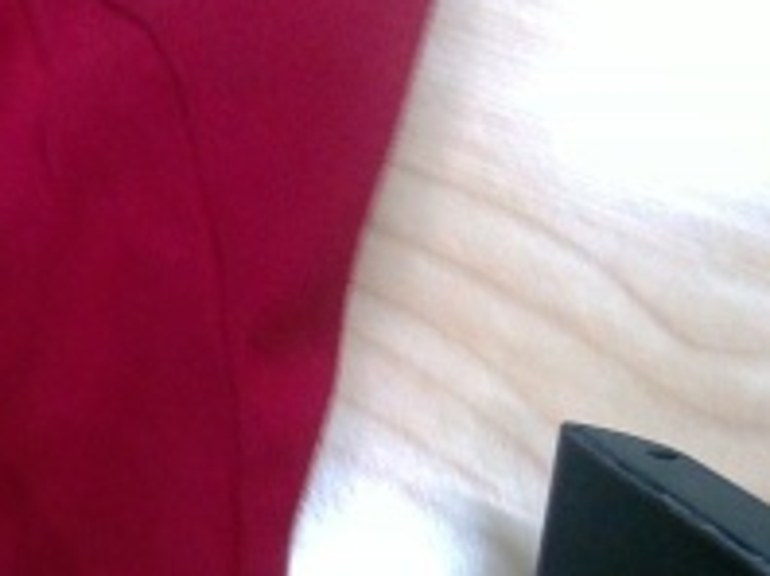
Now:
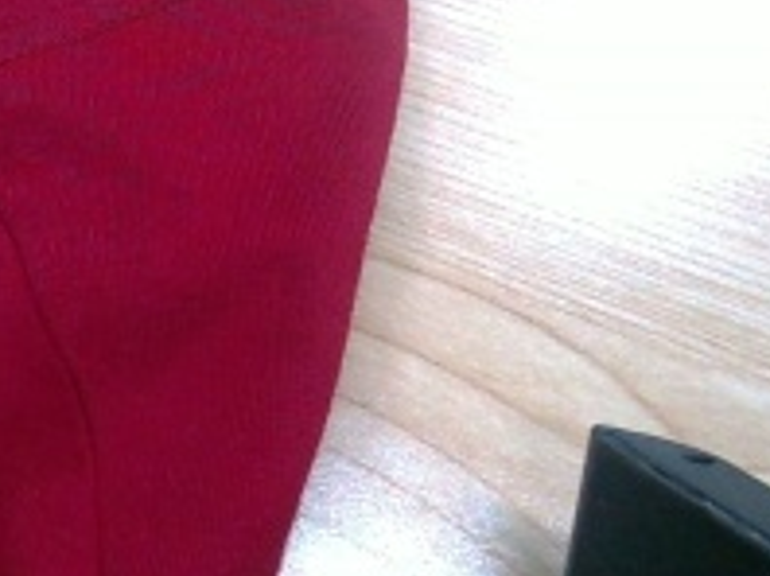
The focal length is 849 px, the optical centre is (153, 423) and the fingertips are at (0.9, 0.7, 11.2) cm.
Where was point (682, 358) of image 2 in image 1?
[676, 256]
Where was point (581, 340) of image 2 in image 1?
[581, 239]
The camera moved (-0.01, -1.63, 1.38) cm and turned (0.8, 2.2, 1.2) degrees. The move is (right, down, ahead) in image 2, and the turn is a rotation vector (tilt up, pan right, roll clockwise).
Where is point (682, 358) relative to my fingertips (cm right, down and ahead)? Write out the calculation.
Same point in image 1: (676, 256)
Lens distortion: small
With the camera's turn undone = (676, 256) rotated by (-0.8, -2.2, -1.2) degrees = (627, 262)
Disparity in y = 262 - 358 = -96 px
Pixels from centre = 262 - 423 = -161 px
Depth = (focal length * move down - pixels from centre * move ahead) / disparity = (849 * (-1.63) - (-161) * 1.38) / (-96) = (-1383.87 - (-222.18)) / (-96) = -1161.69 / (-96) = 12.1 cm
Right of the camera = (x - centre x) * depth / focal length = (682 - 153) * 12.1 / 849 = 7.5 cm
Down from the camera = (y - centre y) * depth / focal length = (358 - 423) * 12.1 / 849 = -0.9 cm
From the fingertips = (right, down, depth) - fingertips = (7.5, -0.9, 12.1) - (0.9, 0.7, 11.2) = (6.6, -1.6, 0.9) cm
Between the fingers? no
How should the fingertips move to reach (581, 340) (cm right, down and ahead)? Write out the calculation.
Same point in image 1: (581, 239)
Lens distortion: small
With the camera's turn undone = (581, 239) rotated by (-0.8, -2.2, -1.2) degrees = (536, 246)
Disparity in y = 246 - 340 = -94 px
Pixels from centre = 246 - 423 = -177 px
Depth = (focal length * move down - pixels from centre * move ahead) / disparity = (849 * (-1.63) - (-177) * 1.38) / (-94) = (-1383.87 - (-244.26)) / (-94) = -1139.61 / (-94) = 12.1 cm
Right of the camera = (x - centre x) * depth / focal length = (581 - 153) * 12.1 / 849 = 6.1 cm
Down from the camera = (y - centre y) * depth / focal length = (340 - 423) * 12.1 / 849 = -1.2 cm
From the fingertips = (right, down, depth) - fingertips = (6.1, -1.2, 12.1) - (0.9, 0.7, 11.2) = (5.2, -1.9, 0.9) cm
Between the fingers? no
